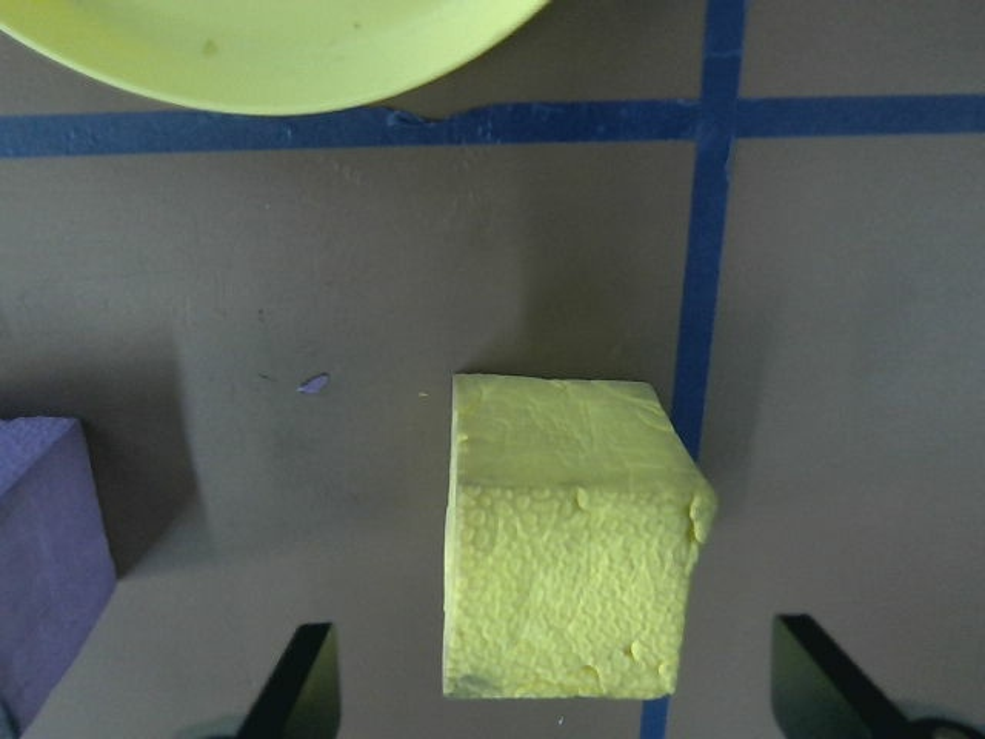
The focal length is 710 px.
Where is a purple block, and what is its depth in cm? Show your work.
Position in the image: (45, 568)
Edge pixels: (58, 417), (58, 682)
Span in the image = 682 - 417 = 265 px
Real span ~ 7.2 cm
Depth = focal length * real span / span in the image = 710 * 7.2 / 265 = 19.3 cm
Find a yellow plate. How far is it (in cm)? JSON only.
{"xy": [277, 45], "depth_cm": 16.2}
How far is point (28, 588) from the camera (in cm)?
17.7
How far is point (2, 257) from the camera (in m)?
0.185
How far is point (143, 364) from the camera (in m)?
0.199
